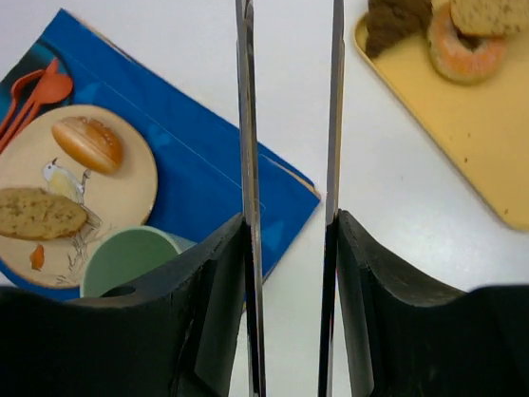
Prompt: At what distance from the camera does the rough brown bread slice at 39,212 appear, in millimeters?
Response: approximately 395 millimeters

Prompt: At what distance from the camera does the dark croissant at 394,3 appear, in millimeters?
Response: approximately 393 millimeters

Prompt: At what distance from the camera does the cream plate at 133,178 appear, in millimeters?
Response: approximately 410 millimeters

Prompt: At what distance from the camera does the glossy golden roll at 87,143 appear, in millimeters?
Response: approximately 380 millimeters

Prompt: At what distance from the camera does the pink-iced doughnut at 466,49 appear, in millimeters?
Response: approximately 387 millimeters

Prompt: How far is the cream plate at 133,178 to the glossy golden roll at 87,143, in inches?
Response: approximately 2.3 inches

